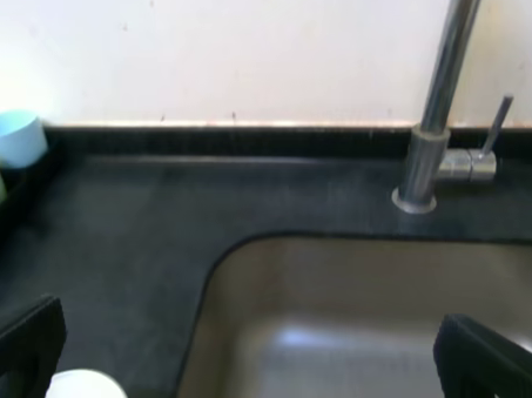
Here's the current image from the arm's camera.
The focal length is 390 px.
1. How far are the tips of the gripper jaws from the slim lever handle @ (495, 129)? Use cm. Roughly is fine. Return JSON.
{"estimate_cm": 36}
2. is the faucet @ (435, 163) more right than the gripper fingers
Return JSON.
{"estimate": true}
